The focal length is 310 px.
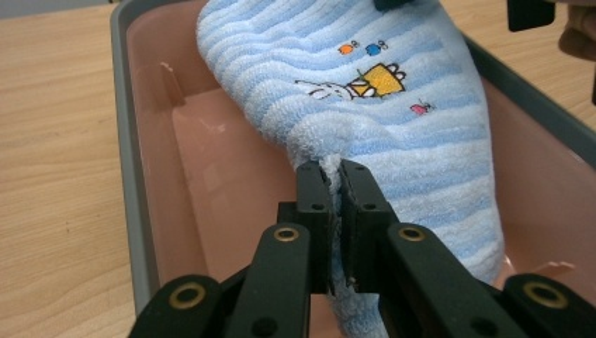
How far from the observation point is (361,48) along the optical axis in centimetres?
17.5

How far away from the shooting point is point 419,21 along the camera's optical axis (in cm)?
17.2

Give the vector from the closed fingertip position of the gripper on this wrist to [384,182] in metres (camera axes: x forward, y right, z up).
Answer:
(0.003, 0.023, 0.002)

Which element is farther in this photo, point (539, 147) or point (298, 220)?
point (539, 147)

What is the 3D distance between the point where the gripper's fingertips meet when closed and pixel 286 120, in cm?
3.0

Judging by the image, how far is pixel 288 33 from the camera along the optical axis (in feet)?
0.603

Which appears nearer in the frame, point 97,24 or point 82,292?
point 82,292

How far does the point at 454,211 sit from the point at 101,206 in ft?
0.709

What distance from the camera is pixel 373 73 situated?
0.546ft

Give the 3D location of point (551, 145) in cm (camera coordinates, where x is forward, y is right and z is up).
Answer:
(14.8, 12.4, 1.1)

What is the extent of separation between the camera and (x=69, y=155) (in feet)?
0.763

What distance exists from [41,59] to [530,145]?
0.415 m

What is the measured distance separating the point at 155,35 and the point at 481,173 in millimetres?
226

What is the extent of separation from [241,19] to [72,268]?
18.5 centimetres

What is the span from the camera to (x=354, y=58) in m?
0.173

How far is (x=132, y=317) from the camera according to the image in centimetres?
16.9

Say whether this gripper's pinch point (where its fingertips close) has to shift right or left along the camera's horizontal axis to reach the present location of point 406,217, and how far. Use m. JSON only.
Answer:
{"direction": "right", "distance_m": 0.032}

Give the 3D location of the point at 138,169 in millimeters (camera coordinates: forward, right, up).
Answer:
(121, -64, 0)

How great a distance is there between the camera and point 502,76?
163 mm

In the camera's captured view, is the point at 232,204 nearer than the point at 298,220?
No

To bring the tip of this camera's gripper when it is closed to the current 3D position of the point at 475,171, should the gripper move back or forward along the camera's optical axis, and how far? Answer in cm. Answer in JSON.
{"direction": "forward", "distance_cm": 2.0}

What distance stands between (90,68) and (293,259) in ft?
1.085

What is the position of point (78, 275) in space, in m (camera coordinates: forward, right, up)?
(0.181, -0.132, -0.063)

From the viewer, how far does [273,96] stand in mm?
126

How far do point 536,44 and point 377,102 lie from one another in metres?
0.312

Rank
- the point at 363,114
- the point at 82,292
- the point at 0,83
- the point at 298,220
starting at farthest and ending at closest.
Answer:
the point at 0,83
the point at 82,292
the point at 363,114
the point at 298,220

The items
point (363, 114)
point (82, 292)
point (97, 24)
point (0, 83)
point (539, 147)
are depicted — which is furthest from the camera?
point (97, 24)
